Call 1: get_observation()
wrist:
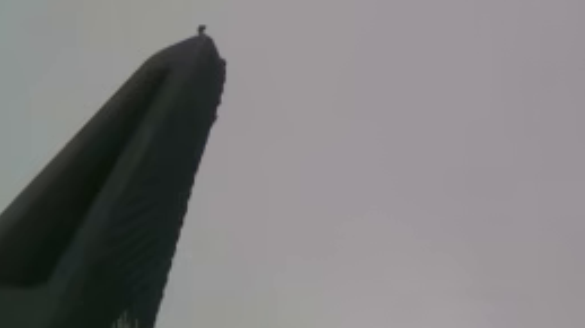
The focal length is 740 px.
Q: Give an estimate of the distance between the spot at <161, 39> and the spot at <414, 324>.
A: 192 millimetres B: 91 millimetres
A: A
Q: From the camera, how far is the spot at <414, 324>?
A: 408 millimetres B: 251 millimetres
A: B
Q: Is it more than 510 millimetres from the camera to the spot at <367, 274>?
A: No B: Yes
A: A
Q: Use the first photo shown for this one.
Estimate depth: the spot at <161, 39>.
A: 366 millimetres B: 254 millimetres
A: A
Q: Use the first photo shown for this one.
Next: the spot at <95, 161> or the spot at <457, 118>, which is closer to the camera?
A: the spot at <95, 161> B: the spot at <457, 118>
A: A
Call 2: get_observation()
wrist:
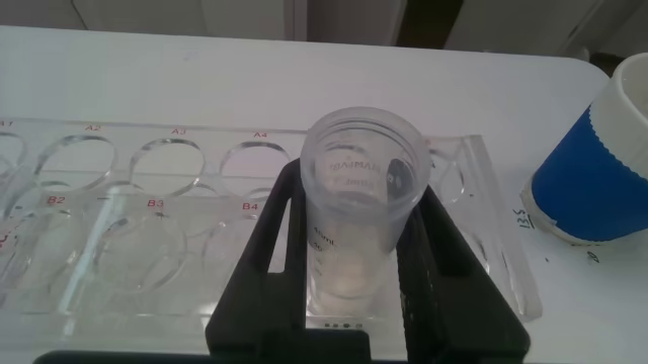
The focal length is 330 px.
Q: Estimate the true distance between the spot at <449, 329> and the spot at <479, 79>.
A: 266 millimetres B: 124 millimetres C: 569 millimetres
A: A
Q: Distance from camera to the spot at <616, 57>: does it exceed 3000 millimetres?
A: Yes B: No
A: B
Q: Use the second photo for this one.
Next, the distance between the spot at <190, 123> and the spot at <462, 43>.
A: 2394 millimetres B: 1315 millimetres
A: B
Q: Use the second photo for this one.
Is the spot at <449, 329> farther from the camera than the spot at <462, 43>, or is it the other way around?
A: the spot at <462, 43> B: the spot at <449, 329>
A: A
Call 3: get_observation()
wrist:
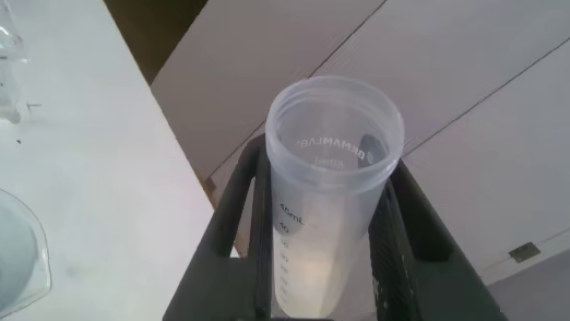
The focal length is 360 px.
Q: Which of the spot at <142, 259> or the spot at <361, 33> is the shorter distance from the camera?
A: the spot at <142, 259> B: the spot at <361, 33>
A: A
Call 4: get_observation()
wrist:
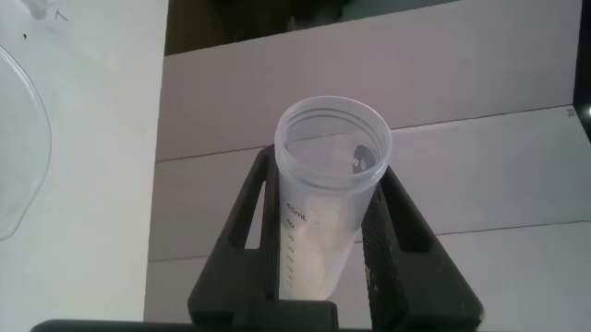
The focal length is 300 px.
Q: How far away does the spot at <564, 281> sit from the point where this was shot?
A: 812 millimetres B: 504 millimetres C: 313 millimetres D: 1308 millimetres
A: A
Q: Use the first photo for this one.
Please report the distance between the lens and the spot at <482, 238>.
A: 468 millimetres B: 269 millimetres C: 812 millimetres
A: B
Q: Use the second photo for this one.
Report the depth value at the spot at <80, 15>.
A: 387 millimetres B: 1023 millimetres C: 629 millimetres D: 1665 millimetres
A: B
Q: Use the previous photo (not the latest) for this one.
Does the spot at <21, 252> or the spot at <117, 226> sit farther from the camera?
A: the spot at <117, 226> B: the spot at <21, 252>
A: A
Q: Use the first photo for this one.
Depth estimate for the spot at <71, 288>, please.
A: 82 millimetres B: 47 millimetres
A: A
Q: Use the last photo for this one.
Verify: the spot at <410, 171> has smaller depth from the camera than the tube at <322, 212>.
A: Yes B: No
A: B
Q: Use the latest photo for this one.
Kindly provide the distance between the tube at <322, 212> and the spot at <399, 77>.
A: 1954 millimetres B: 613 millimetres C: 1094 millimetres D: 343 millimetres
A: C
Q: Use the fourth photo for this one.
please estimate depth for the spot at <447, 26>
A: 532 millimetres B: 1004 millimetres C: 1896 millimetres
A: B
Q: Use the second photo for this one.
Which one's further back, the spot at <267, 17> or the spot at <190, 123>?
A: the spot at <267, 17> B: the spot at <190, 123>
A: A
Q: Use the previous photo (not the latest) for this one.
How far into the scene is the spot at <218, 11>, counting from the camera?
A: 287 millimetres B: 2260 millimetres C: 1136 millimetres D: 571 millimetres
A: C
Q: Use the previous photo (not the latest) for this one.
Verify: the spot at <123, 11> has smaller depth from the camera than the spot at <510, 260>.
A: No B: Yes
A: A
